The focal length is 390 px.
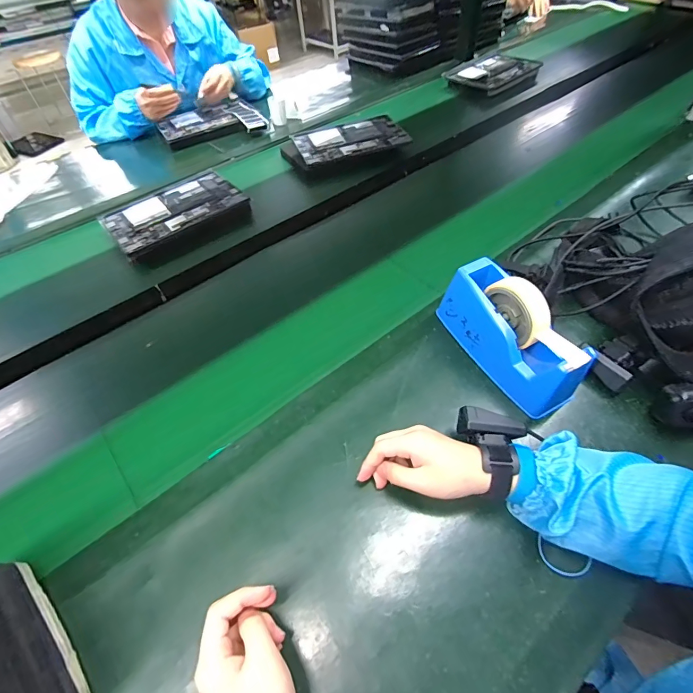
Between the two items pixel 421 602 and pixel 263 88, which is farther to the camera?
pixel 263 88

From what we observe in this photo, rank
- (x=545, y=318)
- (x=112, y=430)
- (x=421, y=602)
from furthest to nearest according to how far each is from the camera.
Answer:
(x=112, y=430) > (x=545, y=318) > (x=421, y=602)

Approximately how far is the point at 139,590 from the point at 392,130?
98.6 cm

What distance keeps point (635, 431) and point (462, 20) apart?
132.7 cm

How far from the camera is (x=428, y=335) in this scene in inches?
22.14

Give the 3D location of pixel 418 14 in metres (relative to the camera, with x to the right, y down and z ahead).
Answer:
(0.210, -0.973, 1.136)

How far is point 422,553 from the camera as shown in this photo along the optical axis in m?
0.40

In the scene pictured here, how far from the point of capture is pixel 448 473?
1.275 feet

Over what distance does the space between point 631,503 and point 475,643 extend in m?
0.19

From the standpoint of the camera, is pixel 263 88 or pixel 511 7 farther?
pixel 511 7

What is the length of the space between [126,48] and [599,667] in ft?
5.07

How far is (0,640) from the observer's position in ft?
0.99

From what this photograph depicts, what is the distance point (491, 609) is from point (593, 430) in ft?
0.81

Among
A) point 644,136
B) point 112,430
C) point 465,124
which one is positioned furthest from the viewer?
point 465,124

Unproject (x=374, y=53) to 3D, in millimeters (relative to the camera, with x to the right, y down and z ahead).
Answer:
(88, -933, 1235)

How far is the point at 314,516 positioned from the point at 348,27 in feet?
4.88

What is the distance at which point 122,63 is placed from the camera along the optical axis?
101.2 cm

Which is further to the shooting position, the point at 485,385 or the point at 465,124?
the point at 465,124

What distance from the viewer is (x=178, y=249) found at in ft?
2.37

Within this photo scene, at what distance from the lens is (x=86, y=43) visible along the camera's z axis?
3.224 ft

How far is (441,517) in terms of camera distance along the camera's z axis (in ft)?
1.39

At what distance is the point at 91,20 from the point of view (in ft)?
3.21

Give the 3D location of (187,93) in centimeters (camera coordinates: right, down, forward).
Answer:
(-45.5, -72.4, 110.9)
